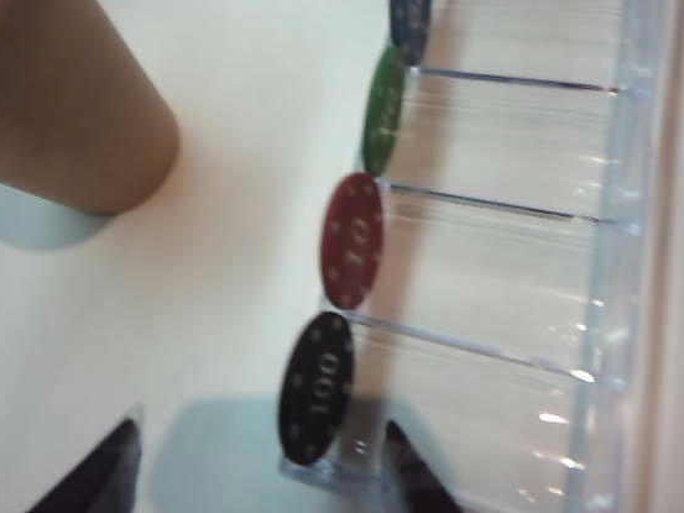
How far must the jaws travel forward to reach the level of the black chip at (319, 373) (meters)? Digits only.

0.040

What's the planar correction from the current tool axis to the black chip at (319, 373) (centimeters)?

right 1.1 and down 2.4

